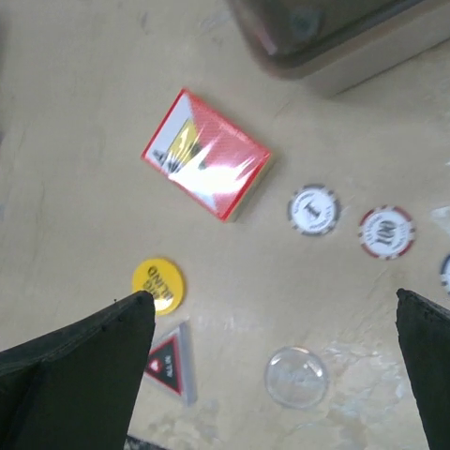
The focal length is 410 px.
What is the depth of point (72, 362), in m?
0.087
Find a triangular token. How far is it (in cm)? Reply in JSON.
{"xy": [170, 366], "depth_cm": 34.8}
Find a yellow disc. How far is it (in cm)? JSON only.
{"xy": [156, 276], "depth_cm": 35.1}
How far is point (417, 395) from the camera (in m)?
0.124
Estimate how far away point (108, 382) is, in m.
0.105
